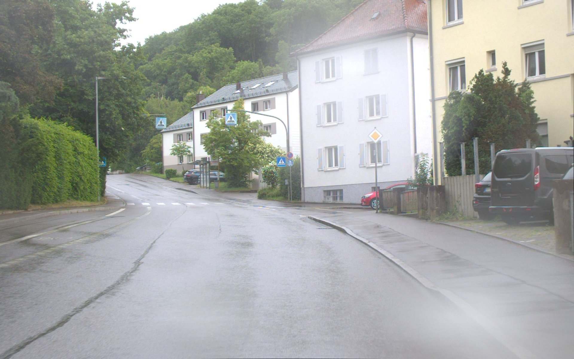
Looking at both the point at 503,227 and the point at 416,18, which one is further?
the point at 416,18

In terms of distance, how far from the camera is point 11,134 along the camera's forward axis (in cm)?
4126

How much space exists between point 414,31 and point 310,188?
13.0 m

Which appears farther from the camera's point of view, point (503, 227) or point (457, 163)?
point (457, 163)

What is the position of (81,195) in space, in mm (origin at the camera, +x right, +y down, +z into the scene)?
(-11188, 1064, 56359)

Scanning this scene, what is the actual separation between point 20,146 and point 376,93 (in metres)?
25.5

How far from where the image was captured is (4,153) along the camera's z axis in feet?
132

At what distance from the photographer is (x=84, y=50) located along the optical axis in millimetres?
66551

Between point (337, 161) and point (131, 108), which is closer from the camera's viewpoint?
point (337, 161)

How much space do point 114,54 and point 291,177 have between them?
46.2ft

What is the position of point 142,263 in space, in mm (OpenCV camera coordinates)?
(-2505, 1513, 17931)

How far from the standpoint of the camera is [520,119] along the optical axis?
1291 inches

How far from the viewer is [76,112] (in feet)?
217

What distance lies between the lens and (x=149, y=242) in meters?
22.9

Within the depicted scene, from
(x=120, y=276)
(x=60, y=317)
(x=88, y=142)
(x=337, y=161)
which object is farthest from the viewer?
(x=337, y=161)

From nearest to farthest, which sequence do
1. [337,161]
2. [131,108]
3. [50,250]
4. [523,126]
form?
[50,250] < [523,126] < [337,161] < [131,108]

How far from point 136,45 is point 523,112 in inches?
1525

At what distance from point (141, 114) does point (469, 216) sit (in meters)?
44.7

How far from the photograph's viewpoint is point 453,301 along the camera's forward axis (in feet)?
39.3

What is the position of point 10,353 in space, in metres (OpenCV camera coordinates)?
(-2.36, 1.51, 8.78)

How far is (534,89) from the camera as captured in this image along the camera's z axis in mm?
34275

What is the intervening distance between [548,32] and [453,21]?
5.16m

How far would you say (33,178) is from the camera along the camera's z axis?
4358 centimetres
